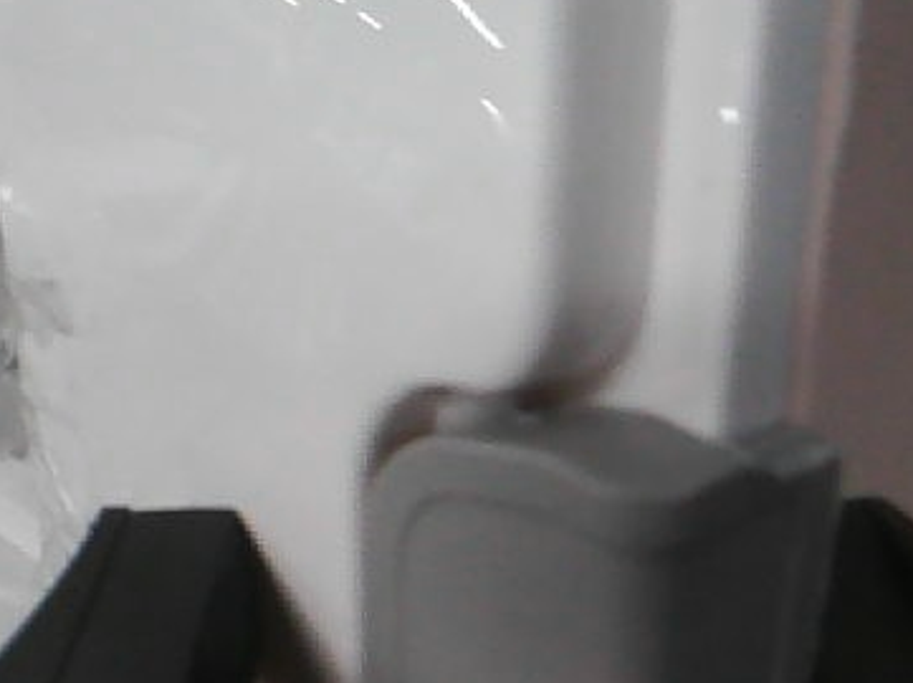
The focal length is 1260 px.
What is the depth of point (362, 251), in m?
0.098
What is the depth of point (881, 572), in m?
0.096
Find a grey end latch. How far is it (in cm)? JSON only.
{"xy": [598, 580], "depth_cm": 7.9}
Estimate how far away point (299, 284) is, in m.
0.105
